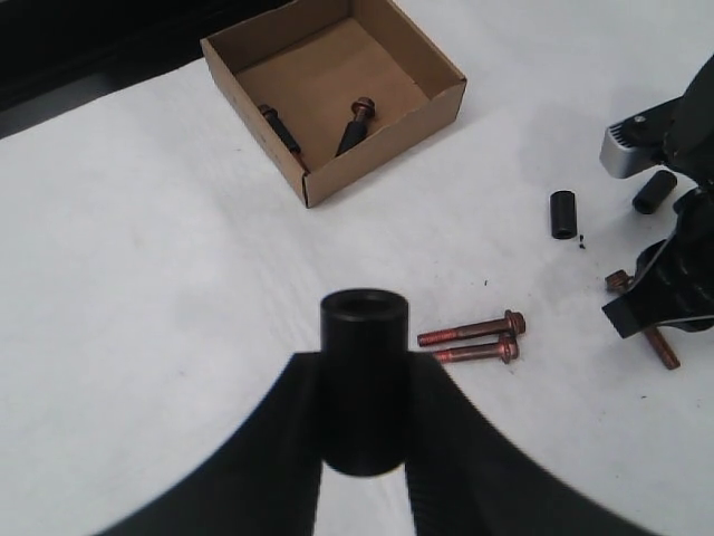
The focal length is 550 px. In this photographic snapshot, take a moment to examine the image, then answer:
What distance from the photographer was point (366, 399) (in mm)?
104

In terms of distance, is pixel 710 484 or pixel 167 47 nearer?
pixel 710 484

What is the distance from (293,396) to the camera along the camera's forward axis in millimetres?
94

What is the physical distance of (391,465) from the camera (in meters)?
0.107

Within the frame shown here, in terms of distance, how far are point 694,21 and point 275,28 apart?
1.213 feet

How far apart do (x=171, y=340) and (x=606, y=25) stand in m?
0.446

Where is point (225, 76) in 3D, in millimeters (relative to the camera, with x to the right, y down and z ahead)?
(-98, -125, 412)

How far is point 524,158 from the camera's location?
0.434 m

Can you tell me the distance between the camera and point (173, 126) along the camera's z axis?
441 mm

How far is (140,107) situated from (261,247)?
0.162 m

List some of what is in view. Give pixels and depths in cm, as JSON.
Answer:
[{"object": "upright black sleeve", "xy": [364, 385], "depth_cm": 10.4}]

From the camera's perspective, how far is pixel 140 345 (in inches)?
14.57

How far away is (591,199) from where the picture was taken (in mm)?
419

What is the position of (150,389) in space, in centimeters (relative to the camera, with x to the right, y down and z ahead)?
(-13.4, 9.4, 35.9)

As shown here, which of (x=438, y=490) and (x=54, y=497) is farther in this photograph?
(x=54, y=497)

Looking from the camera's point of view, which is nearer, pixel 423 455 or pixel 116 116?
pixel 423 455

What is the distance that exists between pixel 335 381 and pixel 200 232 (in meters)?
0.321

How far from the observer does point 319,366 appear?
10.8cm
